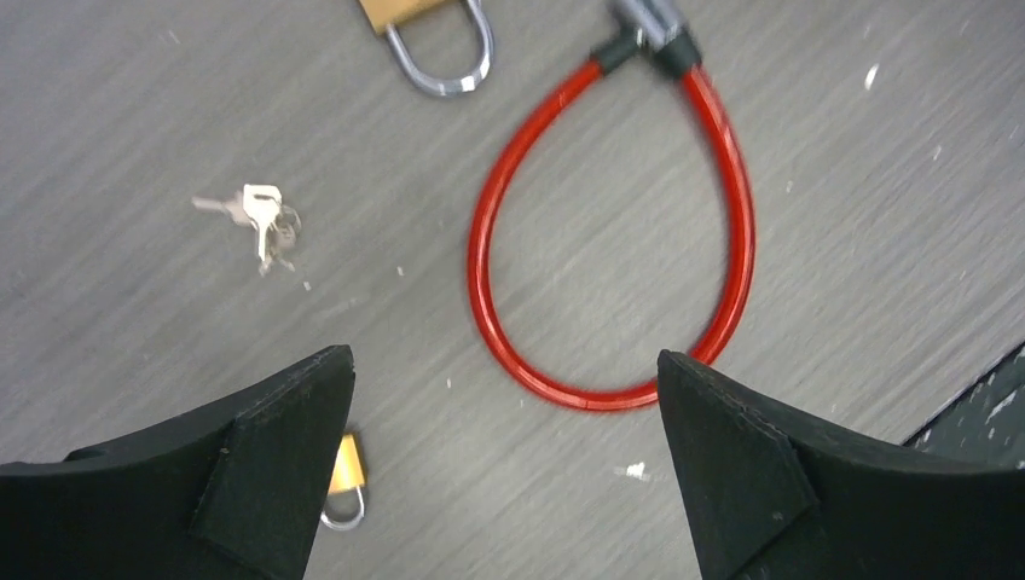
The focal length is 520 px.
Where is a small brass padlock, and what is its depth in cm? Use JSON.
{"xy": [347, 476], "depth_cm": 30.2}
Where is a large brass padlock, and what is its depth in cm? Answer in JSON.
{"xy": [446, 87], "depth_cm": 29.7}
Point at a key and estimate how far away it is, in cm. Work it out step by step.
Position in the image: (261, 196)
Edge pixels: (261, 185), (261, 261)
Size in the image = 261 - 185 = 76 px
Real size ≈ 4.5 cm
Depth = focal length · real size / size in the image = 520 · 4.5 / 76 = 30.8 cm
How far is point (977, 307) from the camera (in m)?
0.325
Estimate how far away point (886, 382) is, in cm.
32.5
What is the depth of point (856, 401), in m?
0.325
